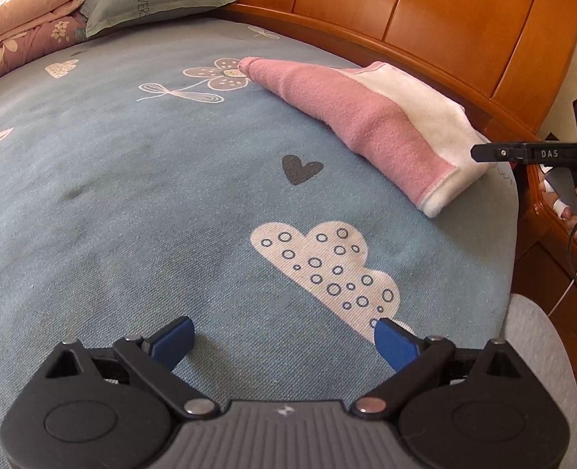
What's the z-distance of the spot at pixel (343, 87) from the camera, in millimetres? Roughly 296 millimetres
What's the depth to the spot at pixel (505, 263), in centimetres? Roughly 24.0 centimetres
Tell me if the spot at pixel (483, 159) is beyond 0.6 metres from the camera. No
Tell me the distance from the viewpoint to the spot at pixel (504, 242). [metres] Roughly 0.261 metres
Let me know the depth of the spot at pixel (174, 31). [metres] Roughly 0.556 metres
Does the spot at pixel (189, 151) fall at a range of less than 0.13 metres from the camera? No
